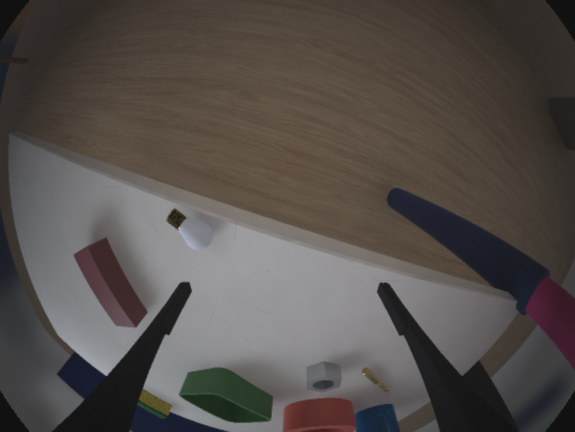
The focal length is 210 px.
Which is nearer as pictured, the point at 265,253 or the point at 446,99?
the point at 265,253

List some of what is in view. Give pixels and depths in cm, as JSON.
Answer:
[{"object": "bulb", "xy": [191, 230], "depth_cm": 12.6}, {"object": "block", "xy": [110, 284], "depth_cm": 14.3}, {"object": "nut", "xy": [323, 374], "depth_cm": 17.3}, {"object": "mug", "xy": [376, 421], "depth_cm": 21.2}, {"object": "sponge", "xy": [154, 404], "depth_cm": 26.5}, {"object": "tray", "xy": [230, 390], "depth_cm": 17.9}]

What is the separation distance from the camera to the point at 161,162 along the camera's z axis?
2.484 ft

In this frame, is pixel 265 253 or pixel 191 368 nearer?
pixel 265 253

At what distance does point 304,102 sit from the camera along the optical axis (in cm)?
67.6

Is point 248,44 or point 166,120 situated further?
point 166,120

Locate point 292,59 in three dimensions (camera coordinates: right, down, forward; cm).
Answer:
(1.9, -57.9, 62.2)

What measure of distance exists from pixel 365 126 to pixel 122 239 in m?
0.781

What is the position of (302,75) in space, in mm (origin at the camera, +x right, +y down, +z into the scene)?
(55, -509, 643)

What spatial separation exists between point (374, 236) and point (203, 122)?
0.828m

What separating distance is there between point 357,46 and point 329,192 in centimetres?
60.5

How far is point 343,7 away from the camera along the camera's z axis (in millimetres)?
526

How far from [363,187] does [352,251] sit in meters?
0.662

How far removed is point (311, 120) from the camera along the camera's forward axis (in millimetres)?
696

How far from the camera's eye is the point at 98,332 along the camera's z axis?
218 mm

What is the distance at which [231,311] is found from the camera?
0.168 metres

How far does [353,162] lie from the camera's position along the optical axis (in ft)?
2.412

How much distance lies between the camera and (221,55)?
0.619m
